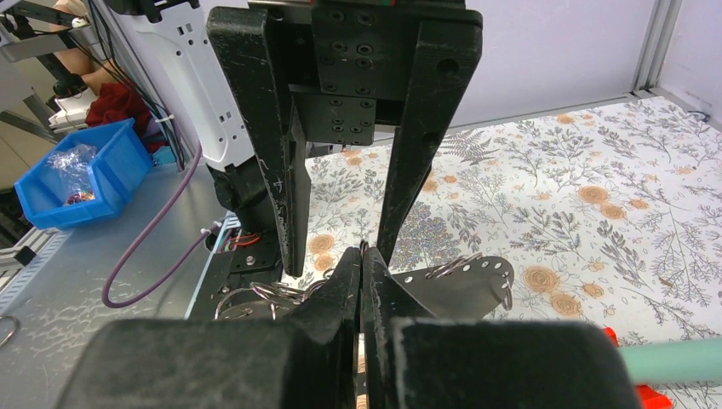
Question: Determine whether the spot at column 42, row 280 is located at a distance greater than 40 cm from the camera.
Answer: Yes.

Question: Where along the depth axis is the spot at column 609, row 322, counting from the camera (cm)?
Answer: 38.6 cm.

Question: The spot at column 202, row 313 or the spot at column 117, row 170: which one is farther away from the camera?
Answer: The spot at column 117, row 170.

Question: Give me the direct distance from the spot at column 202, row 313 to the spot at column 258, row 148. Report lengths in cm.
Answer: 41.8 cm.

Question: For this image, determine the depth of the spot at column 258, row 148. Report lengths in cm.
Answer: 15.9 cm.

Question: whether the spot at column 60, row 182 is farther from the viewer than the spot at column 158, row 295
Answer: Yes.

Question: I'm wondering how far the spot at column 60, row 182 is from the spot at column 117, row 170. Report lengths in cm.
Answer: 12.3 cm.

